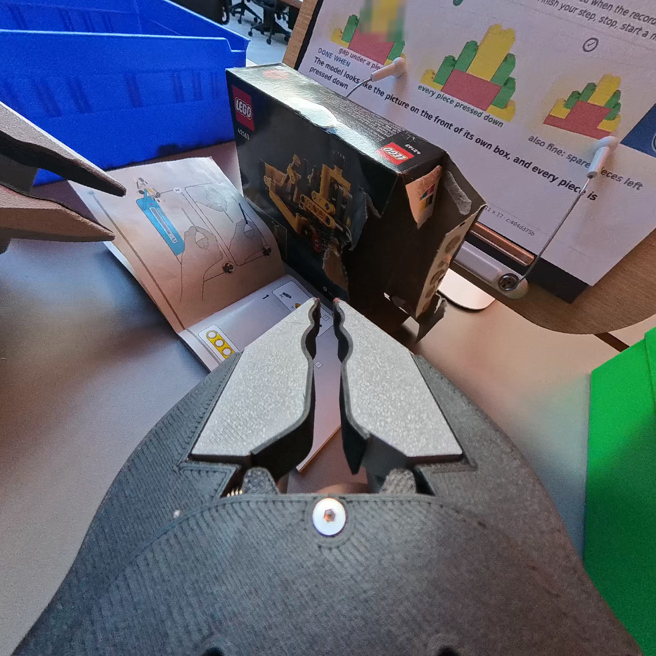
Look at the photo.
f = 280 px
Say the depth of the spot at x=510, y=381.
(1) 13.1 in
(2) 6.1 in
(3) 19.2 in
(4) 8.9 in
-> (4)
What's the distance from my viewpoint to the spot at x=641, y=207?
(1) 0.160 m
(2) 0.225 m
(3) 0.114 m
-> (1)
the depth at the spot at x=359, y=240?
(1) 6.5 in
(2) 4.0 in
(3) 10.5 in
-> (1)
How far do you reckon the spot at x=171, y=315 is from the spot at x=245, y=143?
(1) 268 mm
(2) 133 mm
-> (2)
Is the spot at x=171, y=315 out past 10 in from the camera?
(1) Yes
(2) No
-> (2)
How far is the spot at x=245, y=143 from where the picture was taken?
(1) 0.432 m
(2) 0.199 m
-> (2)
